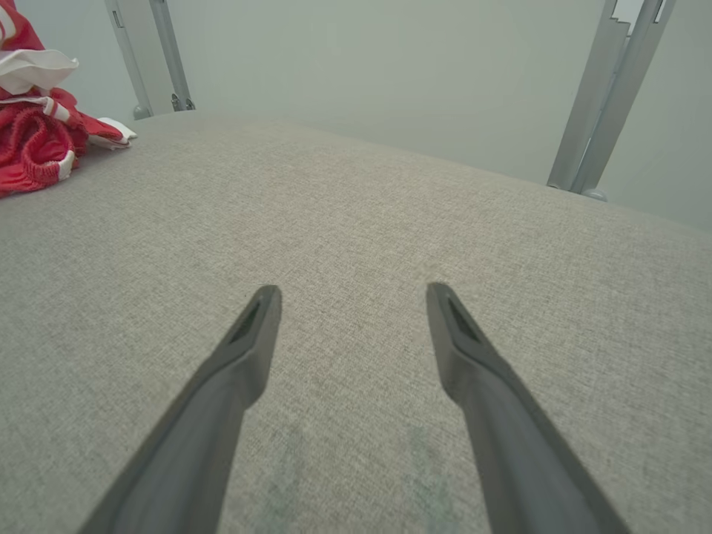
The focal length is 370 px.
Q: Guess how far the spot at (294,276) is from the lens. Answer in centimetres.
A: 21.4 centimetres
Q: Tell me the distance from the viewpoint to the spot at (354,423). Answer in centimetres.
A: 14.7 centimetres
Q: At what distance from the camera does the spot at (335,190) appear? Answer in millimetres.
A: 297 millimetres
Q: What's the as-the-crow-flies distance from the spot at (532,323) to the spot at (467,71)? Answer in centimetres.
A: 53.0 centimetres
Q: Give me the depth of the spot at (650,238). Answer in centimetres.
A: 25.5 centimetres
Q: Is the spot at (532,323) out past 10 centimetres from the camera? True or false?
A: true
